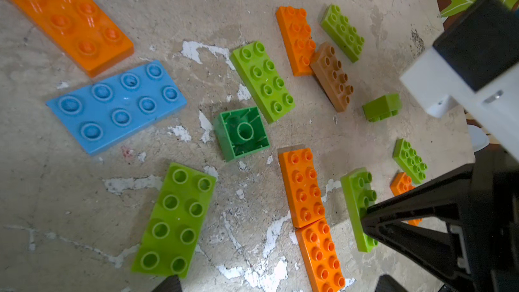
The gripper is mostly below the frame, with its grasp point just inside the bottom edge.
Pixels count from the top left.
Q1. fingertips to the tan-brown brick under 10 centimetres?
A1. No.

Q2. How far are you from the blue plate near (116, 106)? Measure from the fingertips. A rough figure will do. Write numbers in words.
A2. Thirteen centimetres.

Q3. Based on this wrist cam shot, is the upturned dark green square left of where the TCP is now?
A3. Yes.

Q4. Tell me the distance from the viewpoint to the upturned dark green square. A rough figure will do. Write numbers in words.
A4. Sixteen centimetres.

